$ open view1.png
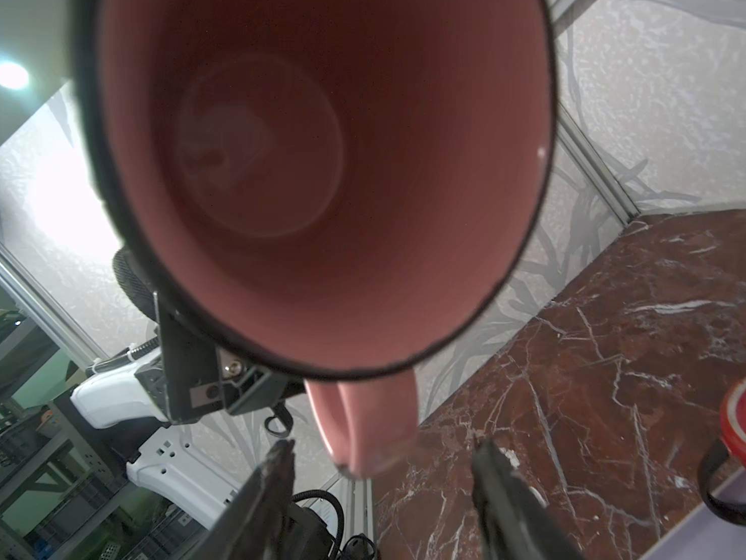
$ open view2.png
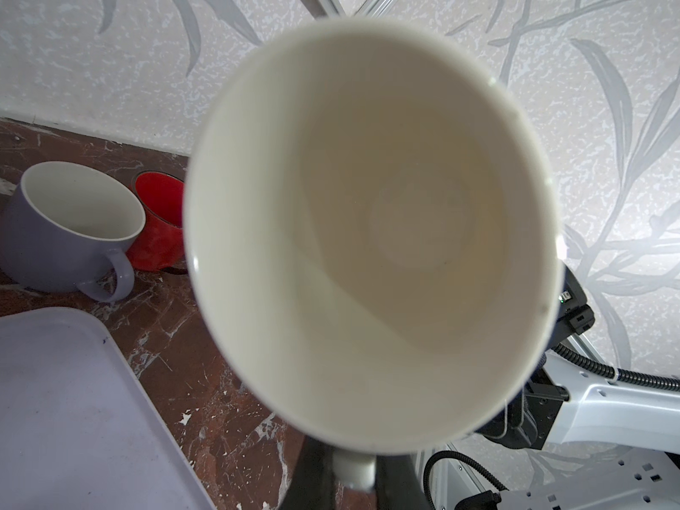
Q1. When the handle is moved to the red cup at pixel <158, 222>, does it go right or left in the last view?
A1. Left

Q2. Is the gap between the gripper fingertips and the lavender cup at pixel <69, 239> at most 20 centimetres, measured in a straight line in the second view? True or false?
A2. False

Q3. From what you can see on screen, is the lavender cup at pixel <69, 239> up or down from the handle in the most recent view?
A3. Up

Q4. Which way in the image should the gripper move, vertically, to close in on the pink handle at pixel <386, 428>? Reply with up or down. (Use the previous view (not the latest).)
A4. Up

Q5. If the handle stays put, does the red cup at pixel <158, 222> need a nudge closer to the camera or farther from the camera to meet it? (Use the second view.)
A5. Closer

